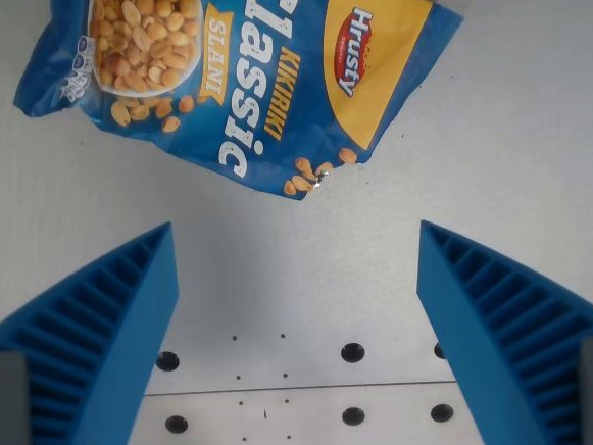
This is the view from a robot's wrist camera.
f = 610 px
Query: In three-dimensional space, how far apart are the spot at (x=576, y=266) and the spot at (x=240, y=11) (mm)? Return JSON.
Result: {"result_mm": 288}
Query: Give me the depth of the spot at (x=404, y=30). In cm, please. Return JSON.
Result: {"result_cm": 34.0}
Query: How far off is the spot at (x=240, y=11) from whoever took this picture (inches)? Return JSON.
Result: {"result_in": 13.8}
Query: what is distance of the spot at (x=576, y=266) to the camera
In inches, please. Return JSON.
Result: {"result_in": 17.2}
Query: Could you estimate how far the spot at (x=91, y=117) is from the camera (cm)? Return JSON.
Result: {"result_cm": 37.3}
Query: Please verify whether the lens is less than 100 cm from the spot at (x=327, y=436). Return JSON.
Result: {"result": true}
